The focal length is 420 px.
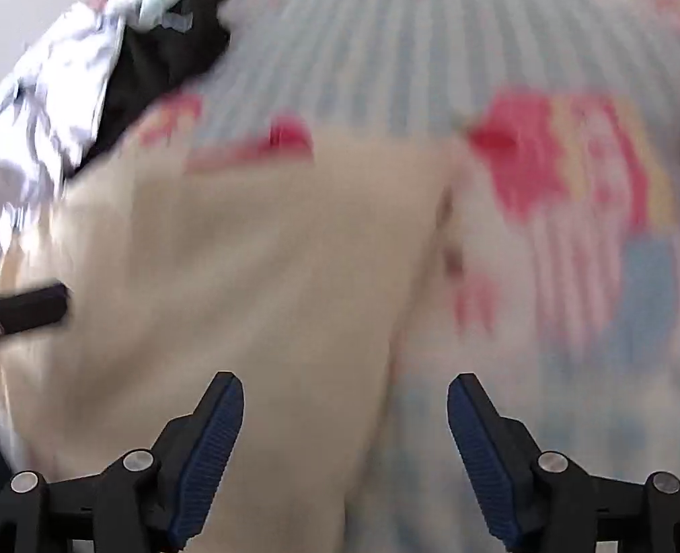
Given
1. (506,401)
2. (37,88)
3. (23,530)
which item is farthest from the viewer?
(37,88)

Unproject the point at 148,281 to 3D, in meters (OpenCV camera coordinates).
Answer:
(-0.122, 0.003, 0.245)

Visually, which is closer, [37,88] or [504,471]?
[504,471]

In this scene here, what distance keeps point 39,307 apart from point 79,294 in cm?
6.8

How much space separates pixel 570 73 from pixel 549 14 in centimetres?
10.1

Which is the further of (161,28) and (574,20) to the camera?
(161,28)

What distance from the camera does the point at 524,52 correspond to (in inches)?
11.22

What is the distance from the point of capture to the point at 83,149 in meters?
0.368

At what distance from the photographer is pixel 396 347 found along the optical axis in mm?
192

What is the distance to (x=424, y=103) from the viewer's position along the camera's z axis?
0.290 m

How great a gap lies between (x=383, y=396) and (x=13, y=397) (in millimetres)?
286

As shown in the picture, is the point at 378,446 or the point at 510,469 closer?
the point at 510,469

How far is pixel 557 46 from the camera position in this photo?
27.7 cm

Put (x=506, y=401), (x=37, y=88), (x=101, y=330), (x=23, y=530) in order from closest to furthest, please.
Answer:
(x=23, y=530)
(x=506, y=401)
(x=101, y=330)
(x=37, y=88)

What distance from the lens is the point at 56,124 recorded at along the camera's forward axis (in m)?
0.352

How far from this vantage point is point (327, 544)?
0.153 meters

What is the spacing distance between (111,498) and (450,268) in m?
0.183

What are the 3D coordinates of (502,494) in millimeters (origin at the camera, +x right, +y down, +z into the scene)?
(32, 42, 69)

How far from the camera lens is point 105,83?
36.6 centimetres

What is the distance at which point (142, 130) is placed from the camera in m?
0.392

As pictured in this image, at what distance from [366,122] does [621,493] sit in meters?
0.289

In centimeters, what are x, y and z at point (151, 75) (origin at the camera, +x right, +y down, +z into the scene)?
(-20.8, -22.2, 38.8)

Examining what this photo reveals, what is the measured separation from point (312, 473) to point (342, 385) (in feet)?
0.140
